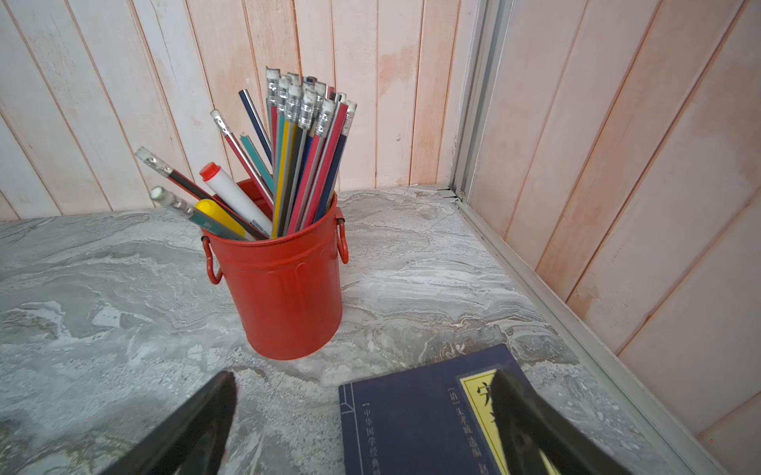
How far forward along the gripper's axis does the blue book sit relative to the gripper's fingertips (cm)? approx. 4.1 cm
I'm trying to aim at the blue book — tell me the sideways and up/down shift. Give it in cm. 3.4 cm to the right; 9.4 cm down
